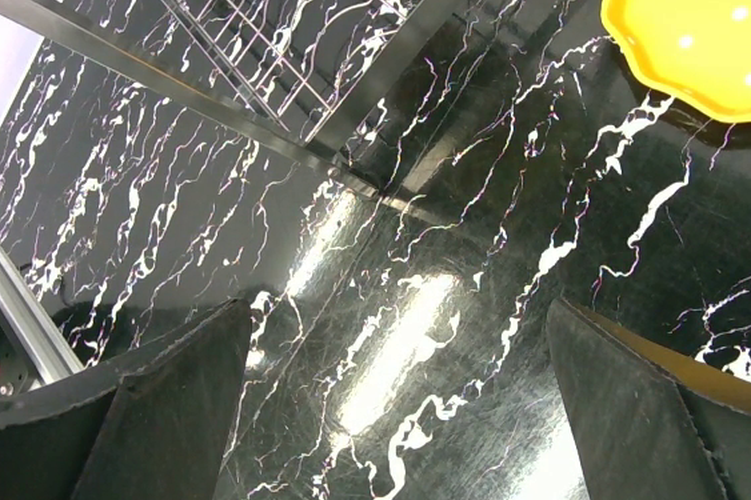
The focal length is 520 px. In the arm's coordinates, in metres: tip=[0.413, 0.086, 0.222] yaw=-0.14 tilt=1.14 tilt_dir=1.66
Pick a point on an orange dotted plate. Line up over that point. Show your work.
Orange dotted plate: at (714, 7)
Spot straight below the gripper: (544, 335)
Error right in the image ≈ 0.116 m
Error up in the image ≈ 0.189 m
Image right, in the arm's axes = (cos(yaw), sin(yaw)) = (cos(-0.14), sin(-0.14)) = (0.990, -0.140)
Image up, in the arm's axes = (-sin(yaw), cos(yaw)) = (0.140, 0.990)
Move = error right * image right + error up * image up = 0.116 * (0.990, -0.140) + 0.189 * (0.140, 0.990) = (0.141, 0.171) m
New position = tip + move = (0.413, 0.086) + (0.141, 0.171) = (0.554, 0.257) m
Length of the move = sqrt(0.141^2 + 0.171^2) = 0.222 m
Lined up before the move (within 0.02 m)? 0.222 >= 0.02, so no
